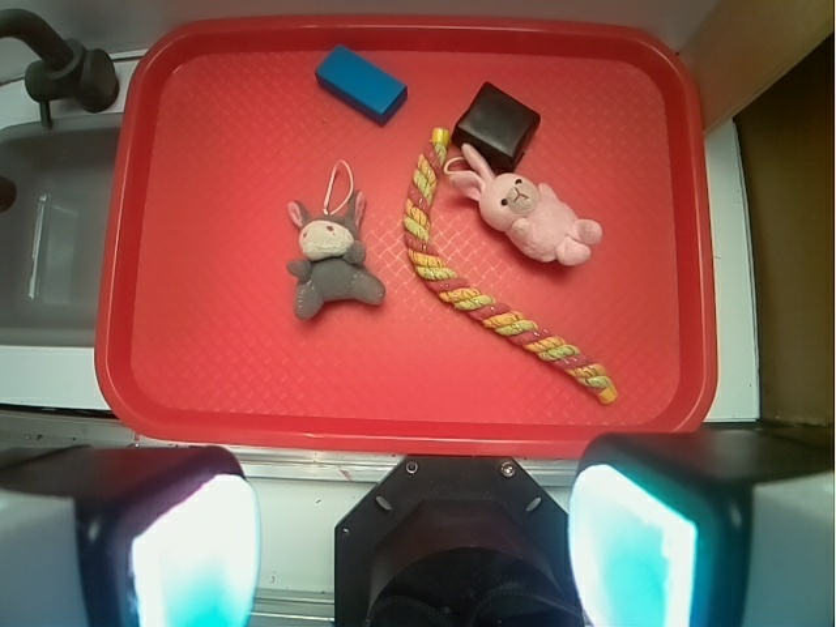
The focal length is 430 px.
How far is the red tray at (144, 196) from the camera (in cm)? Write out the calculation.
Actual size ≈ 40.6 cm
Edge pixels: (108, 226), (709, 243)
Size in pixels = √((709 - 108)² + (243 - 226)²) = 601 px
Depth = focal length · actual size / size in pixels = 430 · 40.6 / 601 = 29.0 cm
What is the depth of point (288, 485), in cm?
28.0
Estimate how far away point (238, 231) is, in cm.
29.6
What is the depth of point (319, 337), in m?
0.29
